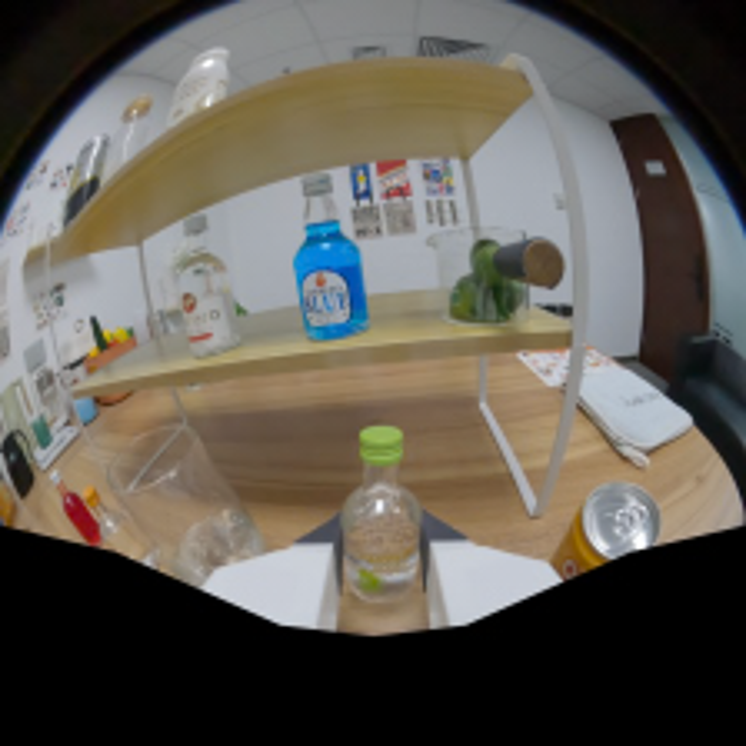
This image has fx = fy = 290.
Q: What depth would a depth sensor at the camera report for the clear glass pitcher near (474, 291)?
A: Approx. 14.6 centimeters.
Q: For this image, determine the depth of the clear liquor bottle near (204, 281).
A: Approx. 15.5 centimeters.
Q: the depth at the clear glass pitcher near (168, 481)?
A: Approx. 9.4 centimeters.
